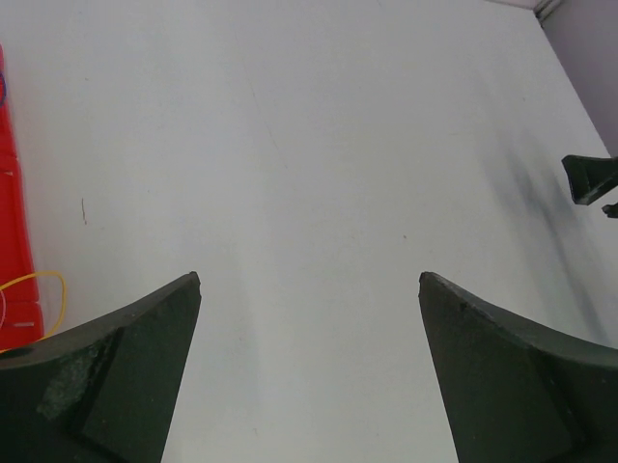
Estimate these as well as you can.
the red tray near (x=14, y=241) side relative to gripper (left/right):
Left
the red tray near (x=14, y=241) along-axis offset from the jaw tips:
8.8 centimetres
